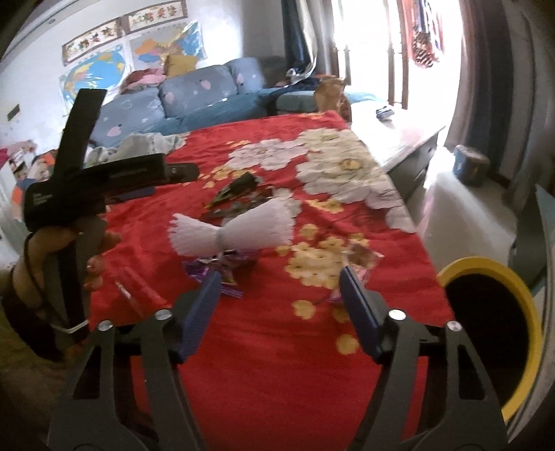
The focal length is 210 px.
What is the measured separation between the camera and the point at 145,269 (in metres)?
0.23

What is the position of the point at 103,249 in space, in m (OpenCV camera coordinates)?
(-0.159, 0.026, 0.148)

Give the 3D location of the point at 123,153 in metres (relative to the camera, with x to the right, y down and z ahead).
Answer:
(-0.388, -0.171, 0.420)

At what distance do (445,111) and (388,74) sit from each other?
0.79m

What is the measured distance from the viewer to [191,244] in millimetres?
218

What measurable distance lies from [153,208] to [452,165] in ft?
6.91

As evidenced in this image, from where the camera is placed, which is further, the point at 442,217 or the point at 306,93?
the point at 306,93

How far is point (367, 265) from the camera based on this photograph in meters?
0.19

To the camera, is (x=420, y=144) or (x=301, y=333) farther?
(x=420, y=144)

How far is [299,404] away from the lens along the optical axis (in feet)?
0.36

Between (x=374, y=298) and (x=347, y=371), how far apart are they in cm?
8.6

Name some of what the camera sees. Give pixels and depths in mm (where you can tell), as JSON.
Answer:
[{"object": "clear pinkish wrapper", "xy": [361, 260]}, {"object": "white bow", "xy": [229, 231], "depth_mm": 211}, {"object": "yellow-rimmed bin", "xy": [500, 333]}]

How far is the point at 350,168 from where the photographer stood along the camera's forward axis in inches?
12.63

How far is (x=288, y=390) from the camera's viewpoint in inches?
4.70

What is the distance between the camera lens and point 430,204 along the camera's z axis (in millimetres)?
1096

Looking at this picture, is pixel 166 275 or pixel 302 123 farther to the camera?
pixel 302 123

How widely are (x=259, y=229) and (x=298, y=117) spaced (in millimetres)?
530

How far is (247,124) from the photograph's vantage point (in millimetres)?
648
